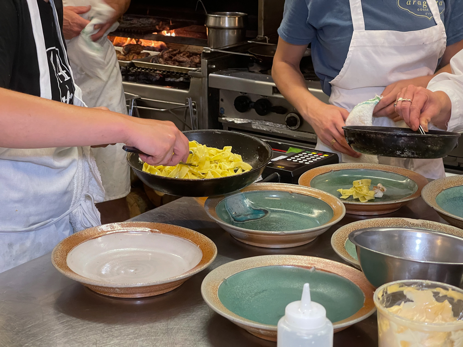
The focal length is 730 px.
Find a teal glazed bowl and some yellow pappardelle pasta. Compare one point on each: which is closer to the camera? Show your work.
Teal glazed bowl: at (283, 287), depth: about 116.4 cm
Yellow pappardelle pasta: at (204, 164), depth: about 147.2 cm
Compare the depths: 116.4 < 147.2
Closer: teal glazed bowl
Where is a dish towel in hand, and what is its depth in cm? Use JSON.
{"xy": [362, 120], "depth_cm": 163.2}
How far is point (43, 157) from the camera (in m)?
1.41
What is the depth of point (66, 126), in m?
1.17
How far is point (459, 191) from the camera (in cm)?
150.1
